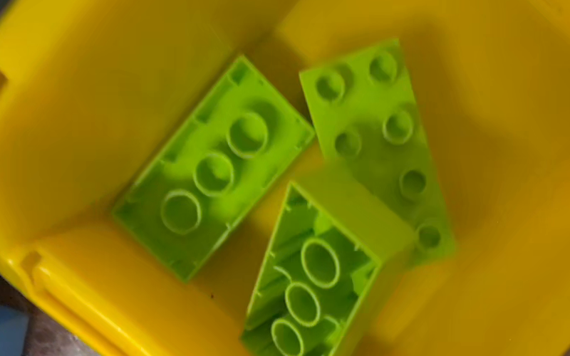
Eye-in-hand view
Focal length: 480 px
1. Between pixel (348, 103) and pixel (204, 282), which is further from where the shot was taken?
pixel (204, 282)
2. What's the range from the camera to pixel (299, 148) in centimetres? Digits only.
15.7
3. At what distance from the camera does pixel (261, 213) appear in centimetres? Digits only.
17.2
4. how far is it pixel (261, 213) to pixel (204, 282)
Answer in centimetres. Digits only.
3.0
